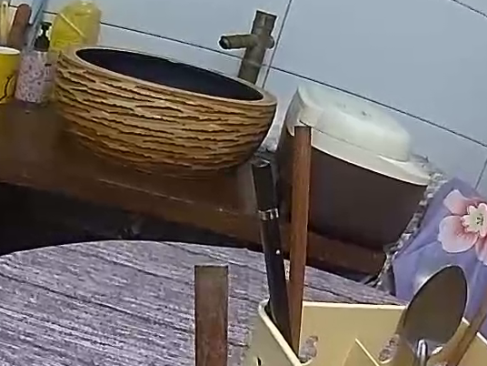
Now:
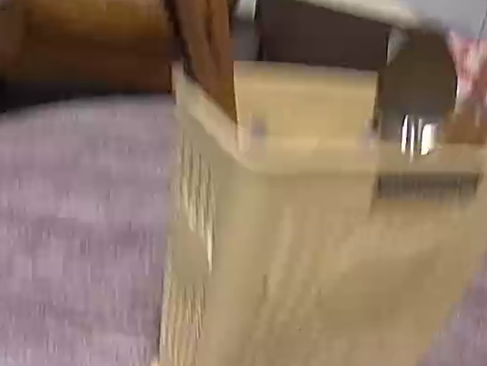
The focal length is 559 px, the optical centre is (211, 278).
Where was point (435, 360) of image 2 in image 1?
out of view
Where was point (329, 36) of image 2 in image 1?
[345, 191]
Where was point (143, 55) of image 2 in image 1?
[167, 183]
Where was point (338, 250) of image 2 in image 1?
out of view
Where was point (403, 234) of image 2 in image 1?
out of view
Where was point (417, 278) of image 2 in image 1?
out of view
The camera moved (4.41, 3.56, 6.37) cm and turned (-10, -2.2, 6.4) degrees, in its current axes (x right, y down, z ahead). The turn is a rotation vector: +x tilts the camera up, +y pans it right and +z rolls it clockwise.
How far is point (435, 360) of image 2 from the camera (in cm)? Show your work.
Same point in image 1: out of view, so can't triangulate
Depth ≈ 32.2 cm
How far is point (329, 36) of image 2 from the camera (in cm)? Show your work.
Same point in image 1: (345, 191)
Lens distortion: too large to triangulate
Depth ≈ 66.7 cm
